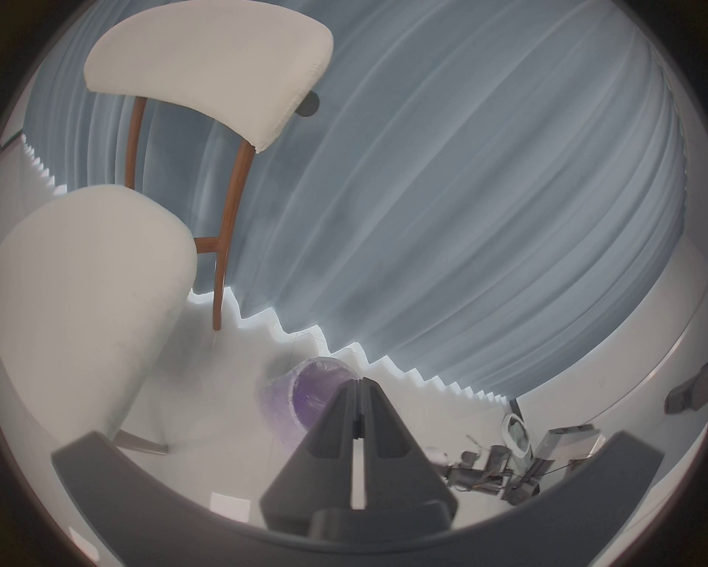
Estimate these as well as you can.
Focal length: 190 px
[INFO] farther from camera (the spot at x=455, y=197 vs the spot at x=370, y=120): the spot at x=455, y=197
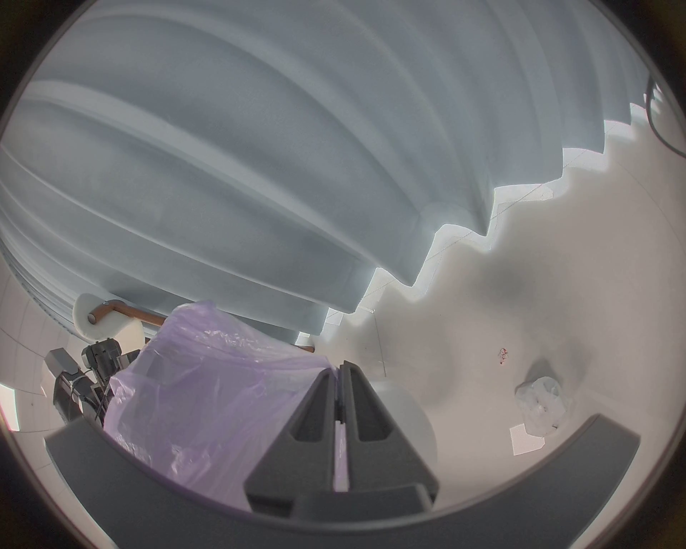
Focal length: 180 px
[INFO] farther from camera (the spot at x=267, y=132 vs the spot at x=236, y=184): the spot at x=236, y=184
